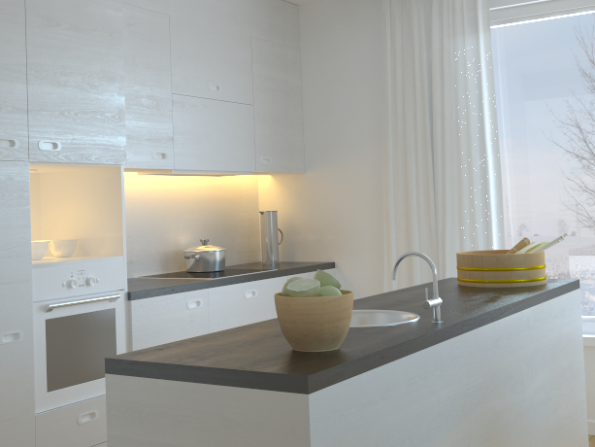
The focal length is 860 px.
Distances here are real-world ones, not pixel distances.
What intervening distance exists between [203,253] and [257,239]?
96 centimetres

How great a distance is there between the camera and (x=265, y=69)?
5451mm

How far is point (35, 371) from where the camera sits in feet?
11.7

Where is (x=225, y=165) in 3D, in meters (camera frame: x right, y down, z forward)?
(-0.43, -0.34, 5.05)

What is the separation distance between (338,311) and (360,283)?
11.5ft

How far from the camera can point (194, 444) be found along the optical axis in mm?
2054

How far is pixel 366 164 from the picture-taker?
18.4ft

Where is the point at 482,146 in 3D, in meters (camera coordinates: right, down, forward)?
(1.10, -0.46, 5.15)

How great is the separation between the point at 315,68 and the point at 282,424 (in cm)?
413

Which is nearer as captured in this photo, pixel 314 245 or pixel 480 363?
pixel 480 363

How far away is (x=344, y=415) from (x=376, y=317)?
98 centimetres

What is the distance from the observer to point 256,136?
5.35m

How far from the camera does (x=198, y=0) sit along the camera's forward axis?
15.9ft

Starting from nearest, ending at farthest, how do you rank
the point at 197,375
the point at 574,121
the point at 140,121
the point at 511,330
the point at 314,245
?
1. the point at 197,375
2. the point at 511,330
3. the point at 140,121
4. the point at 574,121
5. the point at 314,245

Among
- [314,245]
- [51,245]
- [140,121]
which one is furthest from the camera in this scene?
[314,245]

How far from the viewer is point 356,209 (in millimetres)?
5654

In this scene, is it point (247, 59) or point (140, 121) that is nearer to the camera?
point (140, 121)

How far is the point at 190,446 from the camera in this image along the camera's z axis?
6.76ft

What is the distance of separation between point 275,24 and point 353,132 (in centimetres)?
88

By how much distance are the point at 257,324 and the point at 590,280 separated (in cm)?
288

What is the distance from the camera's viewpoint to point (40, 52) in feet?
11.7

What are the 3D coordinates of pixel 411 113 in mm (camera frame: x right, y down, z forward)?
(705, -687, 5355)

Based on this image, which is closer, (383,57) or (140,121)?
(140,121)
